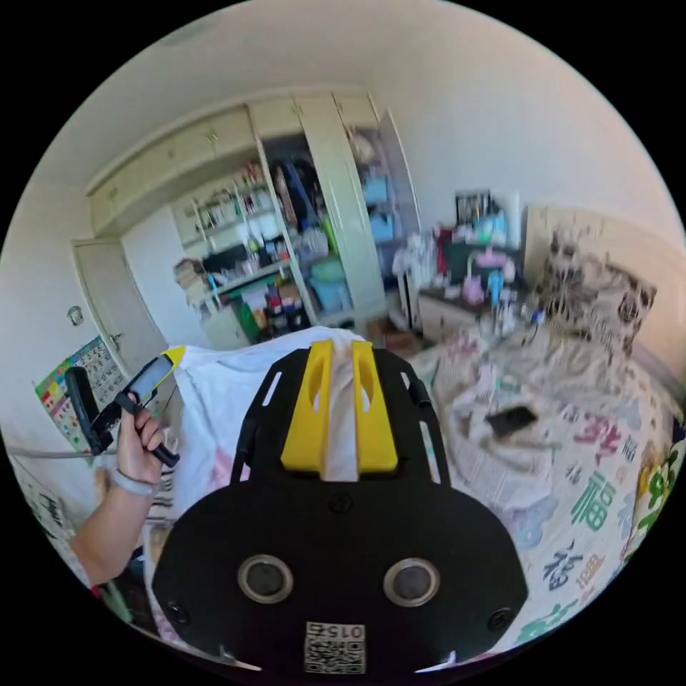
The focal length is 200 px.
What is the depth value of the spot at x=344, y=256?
1720 mm

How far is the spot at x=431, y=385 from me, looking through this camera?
608 mm

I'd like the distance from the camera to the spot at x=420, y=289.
1240 mm

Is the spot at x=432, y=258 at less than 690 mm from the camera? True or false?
false

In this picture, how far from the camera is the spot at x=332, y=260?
1769 mm

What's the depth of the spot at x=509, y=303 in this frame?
723 mm

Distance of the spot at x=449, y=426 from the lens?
436 mm

